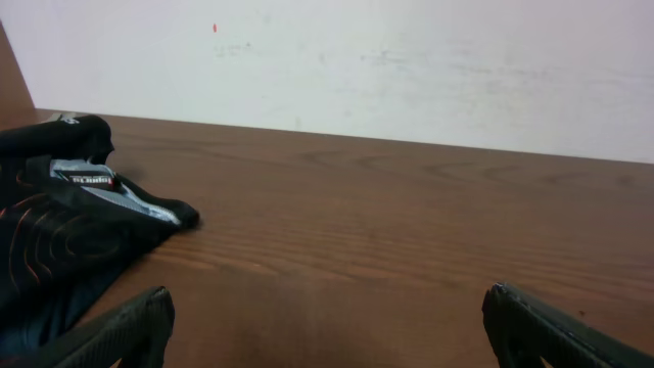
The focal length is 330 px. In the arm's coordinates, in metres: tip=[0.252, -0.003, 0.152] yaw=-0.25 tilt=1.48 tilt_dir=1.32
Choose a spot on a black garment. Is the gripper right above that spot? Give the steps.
Black garment: pixel (76, 235)
Spot straight below the gripper: below the image
Offset right in the image ≈ -0.186 m
Offset up in the image ≈ 0.131 m
Image right, in the arm's axes = (cos(yaw), sin(yaw)) = (cos(-0.25), sin(-0.25)) = (0.969, -0.247)
Image up, in the arm's axes = (-sin(yaw), cos(yaw)) = (0.247, 0.969)
Move = offset right × image right + offset up × image up = -0.186 × (0.969, -0.247) + 0.131 × (0.247, 0.969) = (-0.148, 0.173) m
Goal = tip + move = (0.252, -0.003) + (-0.148, 0.173) = (0.104, 0.170) m
Length of the move = √((-0.148)² + 0.173²) = 0.228 m
Lined up (within 0.02 m)? 0.228 ≥ 0.02, so no
